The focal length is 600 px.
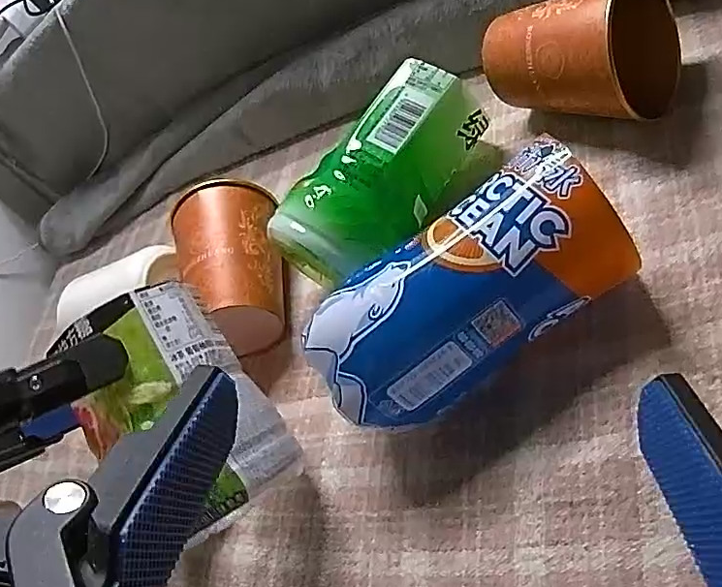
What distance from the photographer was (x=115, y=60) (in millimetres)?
464

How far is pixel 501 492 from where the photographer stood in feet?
0.703

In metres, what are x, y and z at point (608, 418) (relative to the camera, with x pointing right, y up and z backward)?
(0.088, -0.048, -0.202)

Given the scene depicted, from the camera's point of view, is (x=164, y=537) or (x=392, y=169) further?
(x=392, y=169)

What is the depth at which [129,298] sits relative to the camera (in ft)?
0.767

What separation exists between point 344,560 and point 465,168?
210mm

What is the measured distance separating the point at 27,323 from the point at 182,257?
0.439 metres

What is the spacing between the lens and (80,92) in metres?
0.504

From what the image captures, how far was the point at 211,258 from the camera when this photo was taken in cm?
31.9

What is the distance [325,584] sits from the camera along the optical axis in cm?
23.9

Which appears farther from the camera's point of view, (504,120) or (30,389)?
(504,120)

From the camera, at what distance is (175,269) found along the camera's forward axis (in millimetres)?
363

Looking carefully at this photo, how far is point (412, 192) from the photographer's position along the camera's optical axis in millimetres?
284

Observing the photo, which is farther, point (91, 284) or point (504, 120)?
point (91, 284)

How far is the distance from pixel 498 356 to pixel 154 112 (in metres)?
0.430

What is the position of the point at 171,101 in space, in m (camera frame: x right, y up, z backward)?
(-0.174, 0.167, -0.499)

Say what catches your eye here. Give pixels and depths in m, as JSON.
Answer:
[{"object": "green bottle-cup", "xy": [382, 169], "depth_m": 0.277}, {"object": "blue-orange cup", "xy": [459, 305], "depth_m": 0.206}]

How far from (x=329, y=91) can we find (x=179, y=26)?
14.3 centimetres
